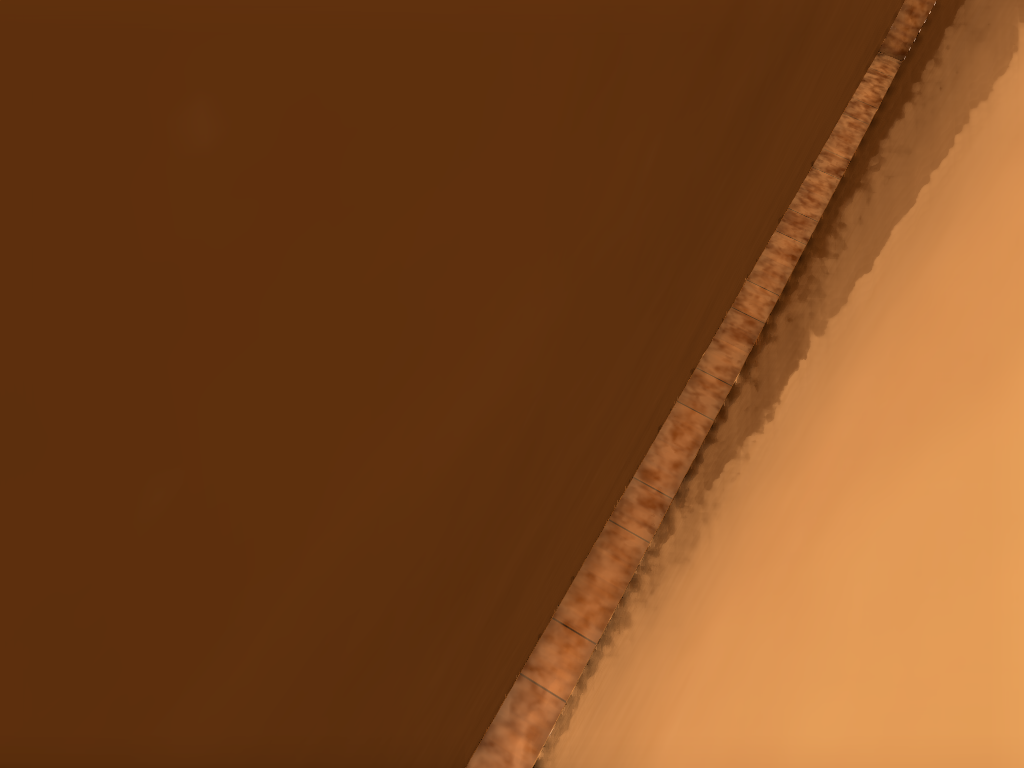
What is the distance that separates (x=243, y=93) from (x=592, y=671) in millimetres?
1145

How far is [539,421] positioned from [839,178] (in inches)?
104.57

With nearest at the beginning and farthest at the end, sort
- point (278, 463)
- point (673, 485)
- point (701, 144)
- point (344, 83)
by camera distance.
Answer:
point (344, 83) < point (278, 463) < point (701, 144) < point (673, 485)

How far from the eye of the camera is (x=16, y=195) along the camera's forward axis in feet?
0.25

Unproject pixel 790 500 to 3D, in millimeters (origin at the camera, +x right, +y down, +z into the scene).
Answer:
(90, 38, 278)

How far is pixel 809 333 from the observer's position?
57.9 centimetres

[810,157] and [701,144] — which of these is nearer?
[701,144]

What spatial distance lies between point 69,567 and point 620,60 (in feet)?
0.59

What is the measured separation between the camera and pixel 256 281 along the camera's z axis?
0.12 meters

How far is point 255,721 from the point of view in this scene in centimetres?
22.4

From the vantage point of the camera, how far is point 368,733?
0.39 metres

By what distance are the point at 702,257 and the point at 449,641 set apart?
420 millimetres

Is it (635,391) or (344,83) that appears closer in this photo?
(344,83)

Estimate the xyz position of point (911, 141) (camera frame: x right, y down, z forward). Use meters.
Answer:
(0.279, -0.169, 0.602)

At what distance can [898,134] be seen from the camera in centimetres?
81.7

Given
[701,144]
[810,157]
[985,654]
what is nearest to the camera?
[985,654]

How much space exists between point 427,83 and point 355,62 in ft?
0.08

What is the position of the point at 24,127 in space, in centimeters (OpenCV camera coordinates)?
(-4.2, -2.2, 7.4)

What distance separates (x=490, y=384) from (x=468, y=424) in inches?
0.57

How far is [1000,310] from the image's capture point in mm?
157

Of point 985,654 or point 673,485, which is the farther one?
point 673,485

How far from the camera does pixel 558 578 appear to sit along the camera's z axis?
3.951 feet

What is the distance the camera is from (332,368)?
0.518 feet
